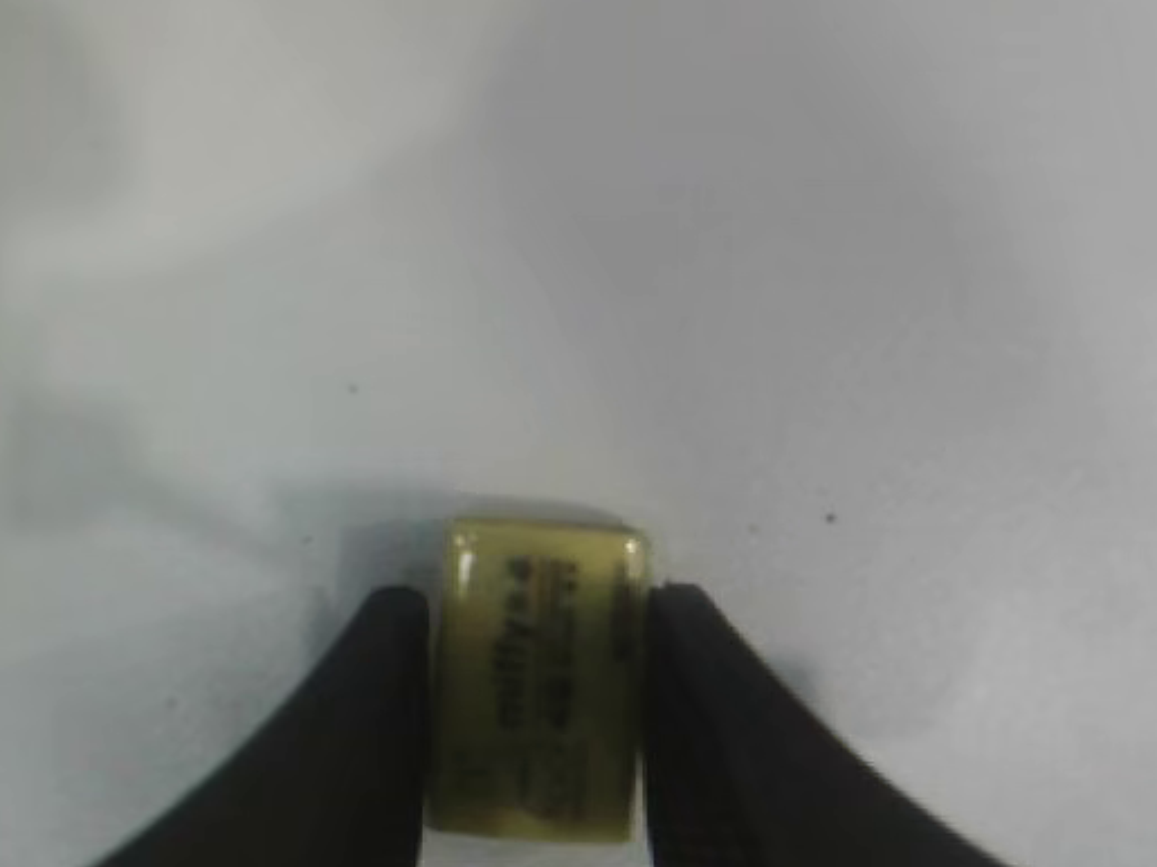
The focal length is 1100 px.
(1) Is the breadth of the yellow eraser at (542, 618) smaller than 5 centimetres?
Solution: yes
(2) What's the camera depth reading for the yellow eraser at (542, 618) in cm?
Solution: 11.4 centimetres
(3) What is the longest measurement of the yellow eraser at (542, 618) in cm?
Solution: 3.2 centimetres
